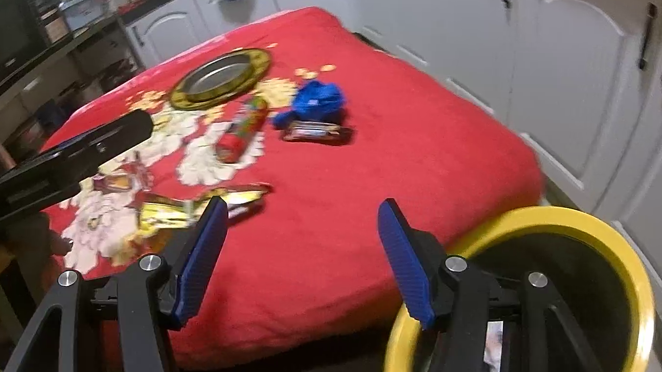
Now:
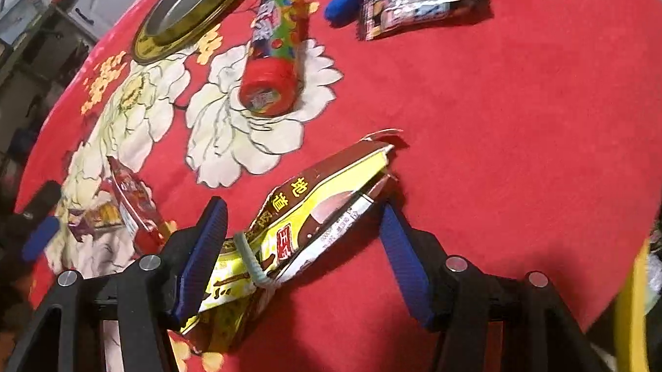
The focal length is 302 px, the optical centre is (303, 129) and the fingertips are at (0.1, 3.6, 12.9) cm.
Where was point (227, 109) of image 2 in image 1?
[206, 152]
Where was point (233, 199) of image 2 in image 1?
[191, 191]
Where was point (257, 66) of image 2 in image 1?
[225, 136]
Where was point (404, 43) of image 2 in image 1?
[298, 147]
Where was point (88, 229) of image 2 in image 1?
[103, 186]
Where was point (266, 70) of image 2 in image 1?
[228, 140]
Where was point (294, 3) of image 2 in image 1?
[260, 109]
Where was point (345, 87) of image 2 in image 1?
[262, 160]
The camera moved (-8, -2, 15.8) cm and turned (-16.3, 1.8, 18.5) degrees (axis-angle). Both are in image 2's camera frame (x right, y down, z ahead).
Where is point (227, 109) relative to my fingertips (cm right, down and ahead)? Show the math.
Match in image 1: (206, 152)
Lens distortion: too large to triangulate
Depth ≈ 19.3 cm
Right of the camera = (x - centre x) · depth / focal length = (227 - 303) · 19.3 / 302 = -4.9 cm
Down from the camera = (y - centre y) · depth / focal length = (109 - 129) · 19.3 / 302 = -1.3 cm
Offset = (right, down, depth) - fingertips = (-4.9, -1.3, 19.3) - (0.1, 3.6, 12.9) = (-5.0, -4.9, 6.4) cm
If I closed now, would that point be between the fingertips? no
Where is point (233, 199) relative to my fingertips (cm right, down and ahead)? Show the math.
Match in image 1: (191, 191)
Lens distortion: too large to triangulate
Depth ≈ 15.8 cm
Right of the camera ≈ -3.8 cm
Down from the camera ≈ 3.8 cm
Offset = (right, down, depth) - fingertips = (-3.8, 3.8, 15.8) - (0.1, 3.6, 12.9) = (-3.9, 0.2, 2.9) cm
If I closed now, would that point be between the fingertips? no
